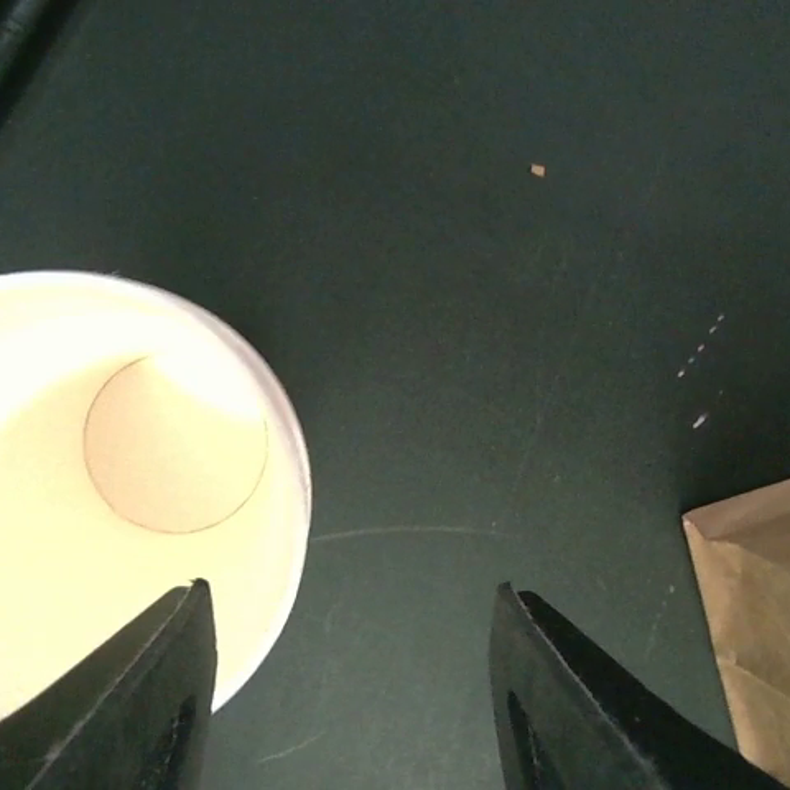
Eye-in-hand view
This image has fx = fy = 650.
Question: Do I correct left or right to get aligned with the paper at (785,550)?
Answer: right

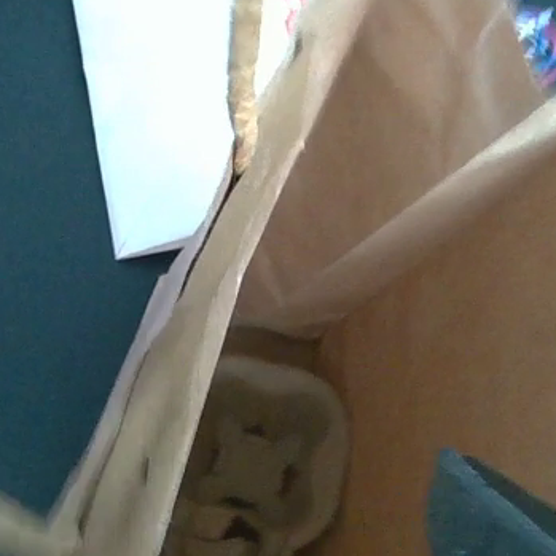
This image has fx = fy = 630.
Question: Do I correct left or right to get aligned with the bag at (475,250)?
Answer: right

